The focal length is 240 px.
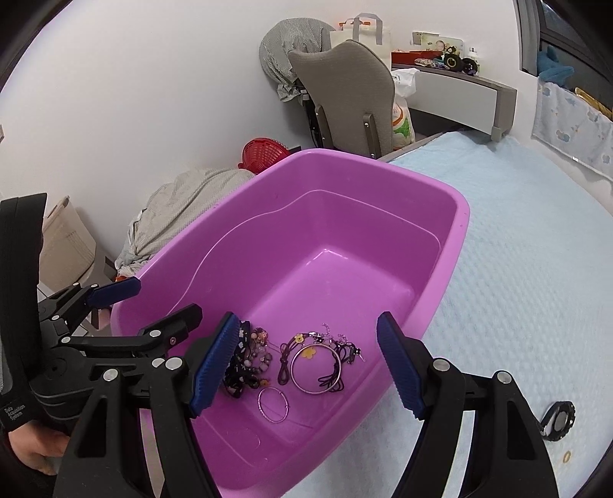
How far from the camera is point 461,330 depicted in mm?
288

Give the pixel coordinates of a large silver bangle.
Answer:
(315, 367)

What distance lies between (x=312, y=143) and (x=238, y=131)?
0.485 meters

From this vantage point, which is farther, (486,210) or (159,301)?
(486,210)

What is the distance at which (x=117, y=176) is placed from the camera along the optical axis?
768 millimetres

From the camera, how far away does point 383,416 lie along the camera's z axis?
0.792 feet

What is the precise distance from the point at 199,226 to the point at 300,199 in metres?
0.161

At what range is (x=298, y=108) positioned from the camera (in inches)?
44.73

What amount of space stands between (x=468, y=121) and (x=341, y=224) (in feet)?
2.395

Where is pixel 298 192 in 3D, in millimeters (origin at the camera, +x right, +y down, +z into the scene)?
(-14, -104, 343)

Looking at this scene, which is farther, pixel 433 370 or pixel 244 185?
pixel 244 185

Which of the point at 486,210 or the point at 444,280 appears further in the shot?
the point at 486,210

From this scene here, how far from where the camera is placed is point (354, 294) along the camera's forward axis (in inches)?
14.32

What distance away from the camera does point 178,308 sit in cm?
26.2

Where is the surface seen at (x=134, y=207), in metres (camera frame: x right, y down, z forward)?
(-0.853, -0.269, 0.908)

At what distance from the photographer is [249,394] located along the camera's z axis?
0.287 metres

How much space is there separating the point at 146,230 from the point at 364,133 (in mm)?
897

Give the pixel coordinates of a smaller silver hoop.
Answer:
(273, 403)

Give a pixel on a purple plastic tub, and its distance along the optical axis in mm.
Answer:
(455, 229), 180 mm

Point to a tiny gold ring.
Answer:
[566,456]

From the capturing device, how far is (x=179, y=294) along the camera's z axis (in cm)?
25.8

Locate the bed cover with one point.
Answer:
(536, 268)

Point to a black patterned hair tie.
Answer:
(238, 367)
